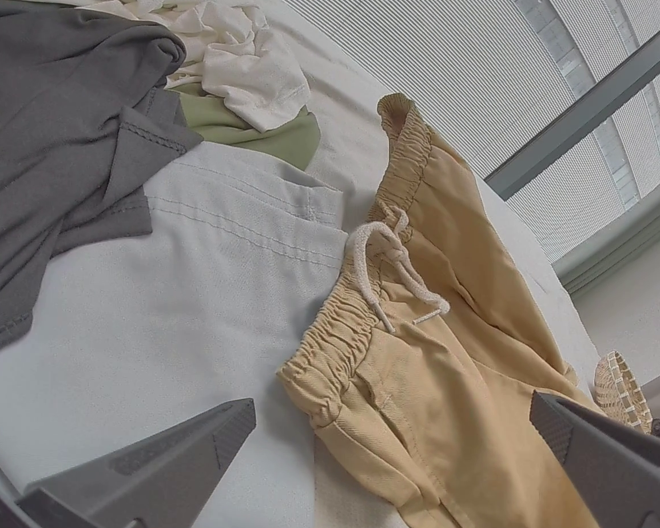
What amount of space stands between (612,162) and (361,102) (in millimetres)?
1544

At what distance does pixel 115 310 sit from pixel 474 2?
1365 millimetres

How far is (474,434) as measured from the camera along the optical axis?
148mm

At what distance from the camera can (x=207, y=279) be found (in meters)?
0.123

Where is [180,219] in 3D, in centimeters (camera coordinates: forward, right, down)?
(12.6, -6.6, -1.9)

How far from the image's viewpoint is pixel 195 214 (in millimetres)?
132

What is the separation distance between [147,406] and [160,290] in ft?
0.137

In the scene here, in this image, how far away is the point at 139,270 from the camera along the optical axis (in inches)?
4.13

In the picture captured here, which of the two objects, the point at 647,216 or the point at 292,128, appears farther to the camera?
the point at 647,216

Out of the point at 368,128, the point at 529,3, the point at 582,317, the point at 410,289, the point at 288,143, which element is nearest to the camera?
the point at 410,289

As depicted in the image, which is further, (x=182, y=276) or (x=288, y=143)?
(x=288, y=143)

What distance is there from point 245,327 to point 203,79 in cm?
18.0

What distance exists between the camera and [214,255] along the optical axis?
0.130 meters

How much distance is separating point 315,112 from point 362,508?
385 mm

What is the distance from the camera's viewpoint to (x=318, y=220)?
192 millimetres

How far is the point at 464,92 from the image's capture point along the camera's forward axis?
1061 millimetres

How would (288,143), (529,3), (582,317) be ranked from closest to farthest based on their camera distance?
(288,143), (529,3), (582,317)

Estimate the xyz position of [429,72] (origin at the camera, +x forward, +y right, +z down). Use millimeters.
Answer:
(1017, 377, -783)

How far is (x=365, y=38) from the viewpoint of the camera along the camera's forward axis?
0.943 m

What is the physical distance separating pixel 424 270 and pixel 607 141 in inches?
63.19

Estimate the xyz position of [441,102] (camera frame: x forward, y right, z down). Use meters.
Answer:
(1.102, 0.459, -0.700)

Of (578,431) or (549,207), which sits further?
(549,207)

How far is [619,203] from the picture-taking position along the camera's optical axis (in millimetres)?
1216
